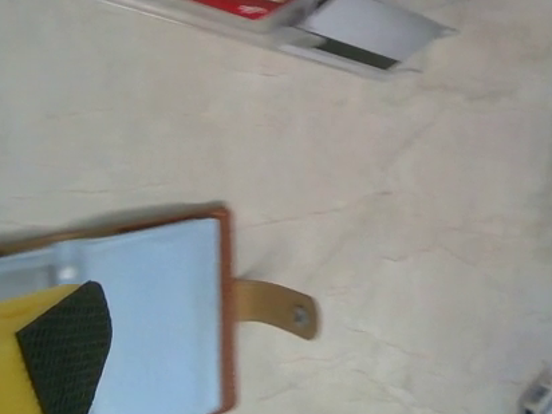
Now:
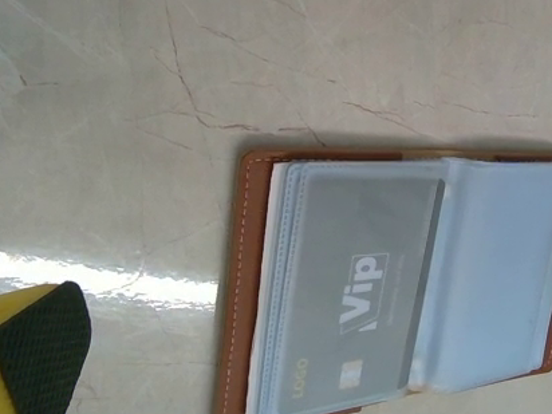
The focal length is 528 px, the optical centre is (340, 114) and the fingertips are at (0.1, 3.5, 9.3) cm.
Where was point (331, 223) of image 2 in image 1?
out of view
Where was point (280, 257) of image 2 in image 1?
out of view
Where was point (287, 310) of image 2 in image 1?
out of view
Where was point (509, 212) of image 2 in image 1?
[141, 277]
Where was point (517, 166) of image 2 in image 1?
[143, 234]
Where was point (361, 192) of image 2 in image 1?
out of view
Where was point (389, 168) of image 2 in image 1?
out of view
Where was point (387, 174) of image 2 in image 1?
out of view
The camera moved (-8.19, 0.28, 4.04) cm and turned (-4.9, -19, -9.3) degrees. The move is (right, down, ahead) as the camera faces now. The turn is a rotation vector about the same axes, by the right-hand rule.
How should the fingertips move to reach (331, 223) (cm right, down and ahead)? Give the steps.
In image 1: out of view, so can't triangulate
Depth by eye ≈ 17.3 cm
Right of the camera = (x − centre x) × depth ÷ focal length = (331 − 340) × 17.3 ÷ 528 = -0.3 cm
Down from the camera = (y − centre y) × depth ÷ focal length = (223 − 114) × 17.3 ÷ 528 = 3.6 cm
From the fingertips = (right, down, depth) − fingertips = (-0.3, 3.6, 17.3) − (0.1, 3.5, 9.3) = (-0.4, 0.1, 8.0) cm
Would the fingertips close on that exact spot? no
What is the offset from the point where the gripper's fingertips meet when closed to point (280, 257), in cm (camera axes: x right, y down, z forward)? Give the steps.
In image 1: out of view, so can't triangulate
Depth by eye ≈ 16.9 cm
Right of the camera = (x − centre x) × depth ÷ focal length = (280 − 340) × 16.9 ÷ 528 = -1.9 cm
Down from the camera = (y − centre y) × depth ÷ focal length = (257 − 114) × 16.9 ÷ 528 = 4.6 cm
From the fingertips = (right, down, depth) − fingertips = (-1.9, 4.6, 16.9) − (0.1, 3.5, 9.3) = (-2.0, 1.1, 7.6) cm
Would the fingertips close on that exact spot? no
